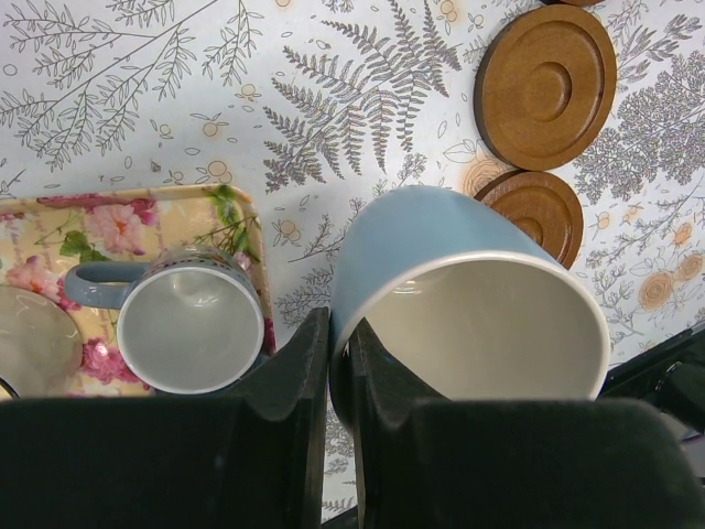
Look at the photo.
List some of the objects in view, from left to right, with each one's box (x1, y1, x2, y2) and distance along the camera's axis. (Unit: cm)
1. floral tray: [0, 185, 275, 396]; 26.0 cm
2. round wooden coaster: [474, 6, 616, 171]; 30.6 cm
3. round wooden coaster: [475, 171, 584, 268]; 33.4 cm

